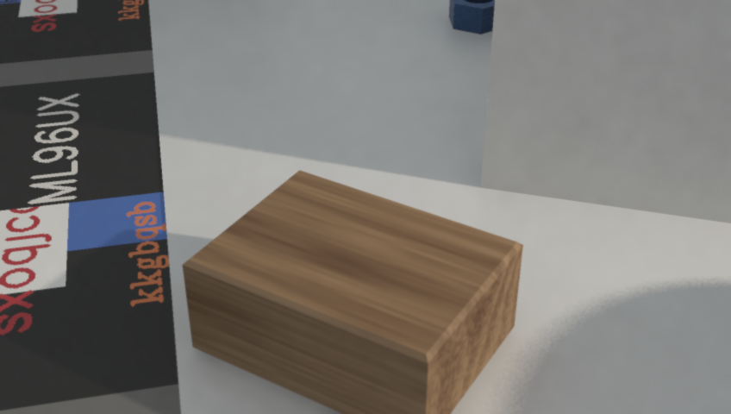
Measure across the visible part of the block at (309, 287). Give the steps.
True span ≈ 6.9 cm
Endpoints: (199, 251), (496, 349)
Apparent span = sqrt((496 - 199)^2 + (349 - 251)^2) = 313 px
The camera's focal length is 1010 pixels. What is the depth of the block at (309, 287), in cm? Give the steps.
Depth = focal length * true span / apparent span = 1010 * 6.9 / 313 = 22.3 cm
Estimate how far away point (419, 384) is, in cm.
19.4
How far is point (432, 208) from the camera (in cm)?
27.7
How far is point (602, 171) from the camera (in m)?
0.272
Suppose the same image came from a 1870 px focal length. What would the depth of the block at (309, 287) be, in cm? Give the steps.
Depth = focal length * true span / apparent span = 1870 * 6.9 / 313 = 41.2 cm
